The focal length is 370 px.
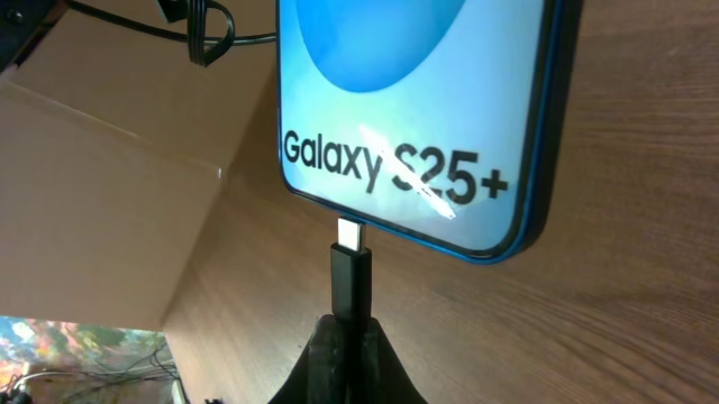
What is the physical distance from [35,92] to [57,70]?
54 millimetres

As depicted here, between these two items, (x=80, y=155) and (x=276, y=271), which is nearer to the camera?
(x=276, y=271)

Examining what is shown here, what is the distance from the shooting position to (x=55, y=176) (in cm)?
67.8

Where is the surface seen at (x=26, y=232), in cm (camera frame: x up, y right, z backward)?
(-6.0, -61.7, -67.5)

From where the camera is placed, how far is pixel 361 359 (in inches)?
2.80

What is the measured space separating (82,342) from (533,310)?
2563 millimetres

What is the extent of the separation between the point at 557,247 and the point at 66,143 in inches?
31.98

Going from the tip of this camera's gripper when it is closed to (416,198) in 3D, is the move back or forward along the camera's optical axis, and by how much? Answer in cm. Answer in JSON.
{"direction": "back", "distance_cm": 2.5}

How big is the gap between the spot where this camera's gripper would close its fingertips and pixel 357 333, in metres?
0.013

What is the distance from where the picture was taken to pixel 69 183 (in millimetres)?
691

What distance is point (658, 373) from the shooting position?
0.749 feet

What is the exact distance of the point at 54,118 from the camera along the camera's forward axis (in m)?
0.656

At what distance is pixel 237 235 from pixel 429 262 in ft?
1.487

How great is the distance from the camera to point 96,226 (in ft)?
2.403

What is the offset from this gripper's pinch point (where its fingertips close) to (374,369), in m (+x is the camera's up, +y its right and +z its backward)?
(0.004, 0.004, 0.029)

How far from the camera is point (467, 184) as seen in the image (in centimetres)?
6.1

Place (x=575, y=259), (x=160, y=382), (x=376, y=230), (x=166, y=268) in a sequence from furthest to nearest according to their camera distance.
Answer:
(x=160, y=382) → (x=166, y=268) → (x=376, y=230) → (x=575, y=259)

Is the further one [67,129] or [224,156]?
[224,156]

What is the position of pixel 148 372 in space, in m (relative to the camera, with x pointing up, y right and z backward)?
(-1.024, -1.239, -2.158)

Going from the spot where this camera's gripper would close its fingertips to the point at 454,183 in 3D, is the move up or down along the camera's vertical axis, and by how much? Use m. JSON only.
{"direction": "up", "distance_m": 0.038}

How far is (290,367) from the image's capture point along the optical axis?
475 mm

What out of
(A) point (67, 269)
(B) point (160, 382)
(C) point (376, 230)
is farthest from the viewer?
(B) point (160, 382)

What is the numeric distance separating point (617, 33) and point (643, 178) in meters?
0.142

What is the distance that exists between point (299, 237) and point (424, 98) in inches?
20.01

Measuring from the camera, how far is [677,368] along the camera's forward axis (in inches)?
8.80

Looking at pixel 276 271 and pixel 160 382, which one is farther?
pixel 160 382

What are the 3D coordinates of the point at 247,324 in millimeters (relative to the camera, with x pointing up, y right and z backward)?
(-198, -173, -580)
